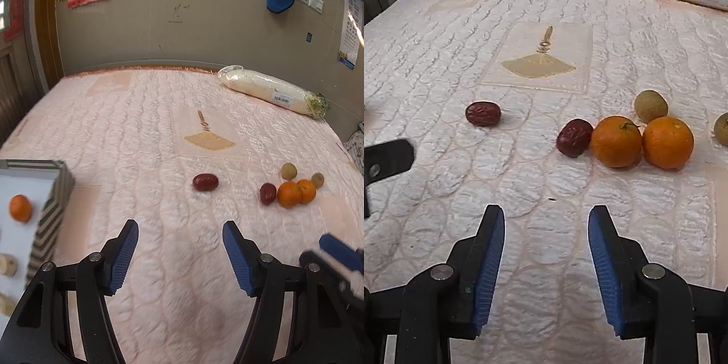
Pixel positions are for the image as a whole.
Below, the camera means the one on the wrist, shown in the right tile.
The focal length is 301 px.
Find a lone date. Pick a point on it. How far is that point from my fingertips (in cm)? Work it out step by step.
Where the fingertips would meet: pixel (543, 221), depth ≈ 12.9 cm
Lone date: pixel (483, 114), depth ≈ 23.2 cm
Forward = object depth - fingertip depth = 23.2 - 12.9 = 10.3 cm
Right of the fingertips ≈ -4.6 cm
Down from the fingertips ≈ -5.6 cm
Straight-line distance = sqrt(forward^2 + right^2 + down^2) = sqrt(10.3^2 + (-4.6)^2 + (-5.6)^2) = 12.6 cm
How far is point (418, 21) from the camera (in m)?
0.45
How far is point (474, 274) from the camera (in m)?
0.08
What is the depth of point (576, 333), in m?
0.13
